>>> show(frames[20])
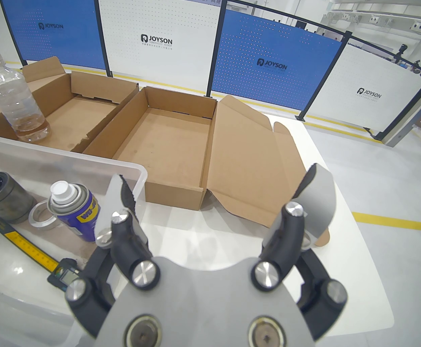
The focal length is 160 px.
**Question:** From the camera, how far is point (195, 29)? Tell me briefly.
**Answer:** The camera sees point (195, 29) at a depth of 69.4 inches.

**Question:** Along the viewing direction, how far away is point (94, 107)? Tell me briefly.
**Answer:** Along the camera's viewing axis, point (94, 107) is 17.3 inches out.

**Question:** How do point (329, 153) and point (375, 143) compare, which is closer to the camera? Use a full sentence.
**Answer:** Point (329, 153) and point (375, 143) differ in depth, and the closer of them is point (329, 153).

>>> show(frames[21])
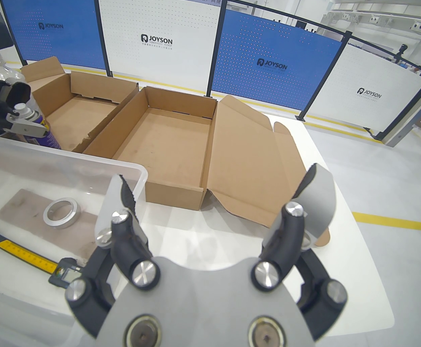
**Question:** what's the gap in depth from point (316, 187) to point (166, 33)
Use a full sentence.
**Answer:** Point (166, 33) sits deeper in the scene than point (316, 187), by 67.9 inches.

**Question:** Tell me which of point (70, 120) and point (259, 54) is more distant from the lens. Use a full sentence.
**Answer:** Measured from the camera, the farther of point (70, 120) and point (259, 54) is point (259, 54).

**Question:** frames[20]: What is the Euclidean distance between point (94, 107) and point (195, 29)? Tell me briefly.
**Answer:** The distance separating point (94, 107) and point (195, 29) is roughly 79.5 inches.

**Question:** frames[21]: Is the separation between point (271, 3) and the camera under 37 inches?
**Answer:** No.

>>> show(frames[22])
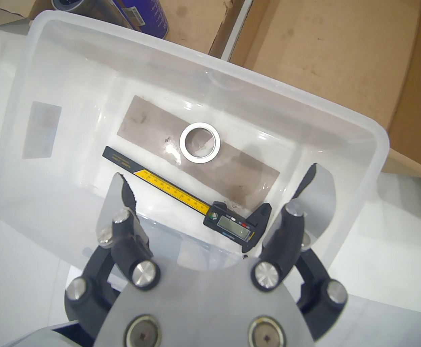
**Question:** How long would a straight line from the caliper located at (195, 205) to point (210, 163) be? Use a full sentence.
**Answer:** Point (210, 163) lies at a distance from the caliper located at (195, 205) of about 2.2 inches.

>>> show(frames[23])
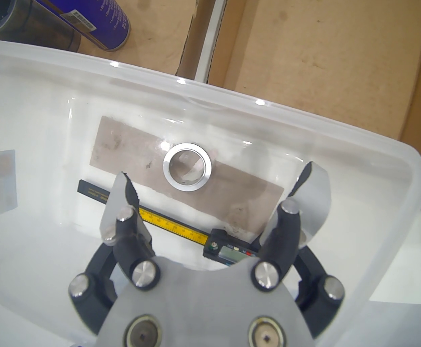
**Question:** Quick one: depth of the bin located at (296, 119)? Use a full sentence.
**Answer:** Looking through the camera, the bin located at (296, 119) is about 2.9 inches away.

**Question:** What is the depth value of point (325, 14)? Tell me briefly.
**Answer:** The photo places point (325, 14) at a depth of 5.5 inches.

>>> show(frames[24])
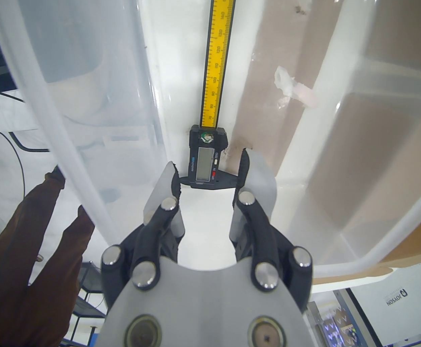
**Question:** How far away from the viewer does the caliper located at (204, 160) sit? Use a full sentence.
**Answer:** The camera depth at the caliper located at (204, 160) is 6.1 inches.

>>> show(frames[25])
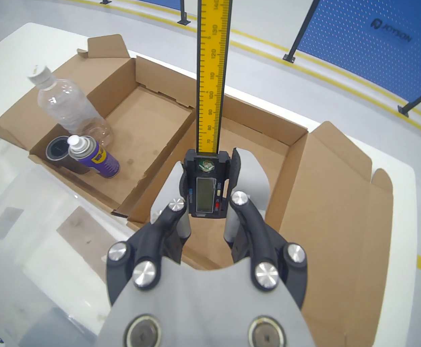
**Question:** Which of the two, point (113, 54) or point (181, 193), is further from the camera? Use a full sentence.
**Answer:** When point (113, 54) and point (181, 193) are compared by camera distance, the farther is point (113, 54).

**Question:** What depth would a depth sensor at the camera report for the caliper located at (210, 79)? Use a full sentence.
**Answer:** The photo places the caliper located at (210, 79) at a depth of 3.7 inches.

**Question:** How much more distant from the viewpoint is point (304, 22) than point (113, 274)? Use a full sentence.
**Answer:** Point (304, 22) sits deeper in the scene than point (113, 274), by 55.4 inches.

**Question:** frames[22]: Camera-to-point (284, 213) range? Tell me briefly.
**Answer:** Point (284, 213) is at a depth of 3.2 inches.

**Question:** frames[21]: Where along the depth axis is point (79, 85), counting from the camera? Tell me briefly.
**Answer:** Point (79, 85) sits 17.1 inches from the camera.

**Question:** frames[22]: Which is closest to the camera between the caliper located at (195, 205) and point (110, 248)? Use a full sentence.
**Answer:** The caliper located at (195, 205) and point (110, 248) differ in depth, and the closer of them is point (110, 248).

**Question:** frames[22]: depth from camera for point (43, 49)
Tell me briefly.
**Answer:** The camera is separated from point (43, 49) by 4.8 inches.

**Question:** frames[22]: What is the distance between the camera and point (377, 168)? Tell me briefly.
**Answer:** Looking through the camera, point (377, 168) is about 4.2 inches away.

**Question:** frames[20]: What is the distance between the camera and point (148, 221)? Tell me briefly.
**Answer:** The range from the camera to point (148, 221) is 10.8 inches.

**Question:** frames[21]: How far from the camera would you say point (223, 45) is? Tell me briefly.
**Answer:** The camera is separated from point (223, 45) by 73.4 inches.

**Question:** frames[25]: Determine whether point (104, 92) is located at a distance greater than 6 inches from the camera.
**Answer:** Yes.

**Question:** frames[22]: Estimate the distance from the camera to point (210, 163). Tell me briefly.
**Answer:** The depth of point (210, 163) is 8.2 inches.

